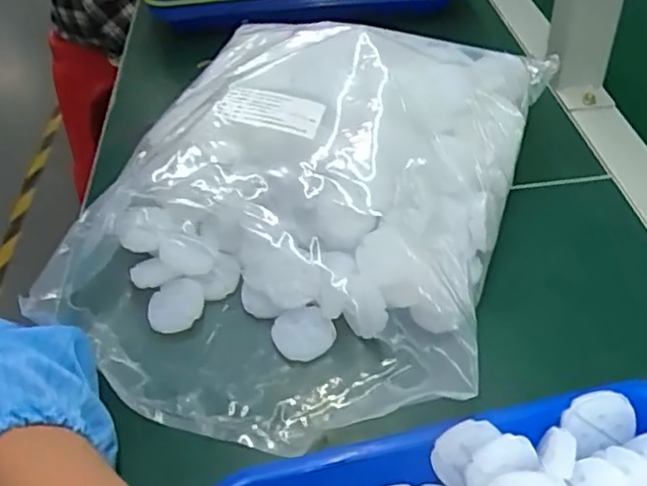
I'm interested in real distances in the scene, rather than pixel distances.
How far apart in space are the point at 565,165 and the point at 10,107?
142.1 cm

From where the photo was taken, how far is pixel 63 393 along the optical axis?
31.7 cm

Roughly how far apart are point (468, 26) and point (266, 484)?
2.012 feet

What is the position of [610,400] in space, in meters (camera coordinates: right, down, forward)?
(0.135, 0.074, 0.310)

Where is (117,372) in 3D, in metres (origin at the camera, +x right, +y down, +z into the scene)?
(-0.119, 0.075, 0.381)

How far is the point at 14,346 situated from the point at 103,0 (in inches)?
43.93

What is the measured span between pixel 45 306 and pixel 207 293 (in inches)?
3.80

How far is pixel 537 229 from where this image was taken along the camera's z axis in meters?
0.43

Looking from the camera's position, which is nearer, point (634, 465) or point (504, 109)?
point (634, 465)

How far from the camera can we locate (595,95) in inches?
22.41

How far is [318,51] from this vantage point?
0.47m

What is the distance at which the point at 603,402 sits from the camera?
30.9 cm

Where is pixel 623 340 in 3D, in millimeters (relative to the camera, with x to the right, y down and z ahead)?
(187, 60, 410)

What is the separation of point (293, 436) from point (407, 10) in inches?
21.03

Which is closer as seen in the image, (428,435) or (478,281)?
(428,435)

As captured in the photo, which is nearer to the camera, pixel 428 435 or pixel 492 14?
pixel 428 435

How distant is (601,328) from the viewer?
41.3 centimetres

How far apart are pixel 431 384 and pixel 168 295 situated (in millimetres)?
197

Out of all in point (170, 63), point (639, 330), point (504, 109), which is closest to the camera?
point (639, 330)

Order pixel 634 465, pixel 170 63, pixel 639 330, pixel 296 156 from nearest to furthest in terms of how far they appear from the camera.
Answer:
pixel 634 465 < pixel 296 156 < pixel 639 330 < pixel 170 63

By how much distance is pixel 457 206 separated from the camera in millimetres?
415

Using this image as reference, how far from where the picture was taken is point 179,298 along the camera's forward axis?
1.380 ft

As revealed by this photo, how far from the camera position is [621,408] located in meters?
0.31
